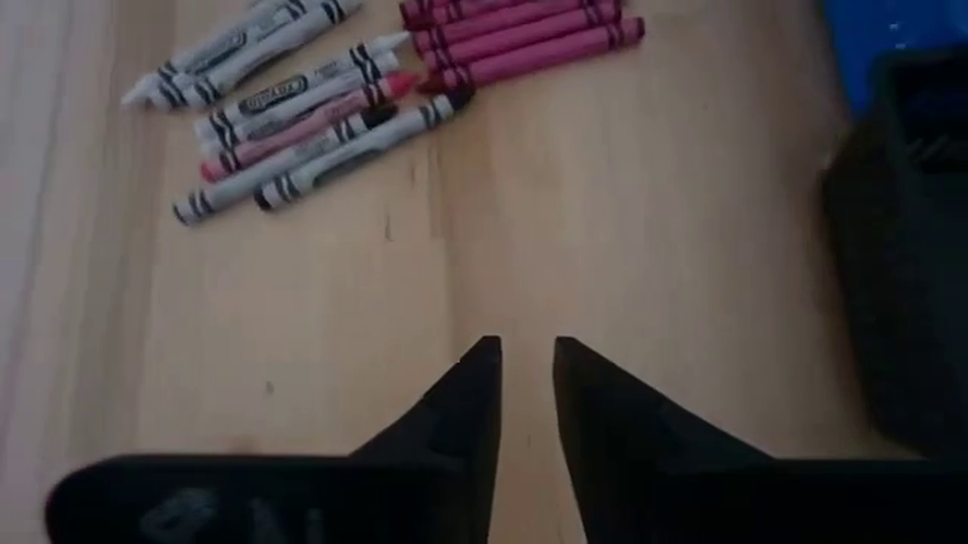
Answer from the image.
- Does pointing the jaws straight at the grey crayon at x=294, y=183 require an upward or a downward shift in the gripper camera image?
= up
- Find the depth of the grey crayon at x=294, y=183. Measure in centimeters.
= 18.1
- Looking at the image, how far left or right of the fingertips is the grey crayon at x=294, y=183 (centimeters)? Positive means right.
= -8.2
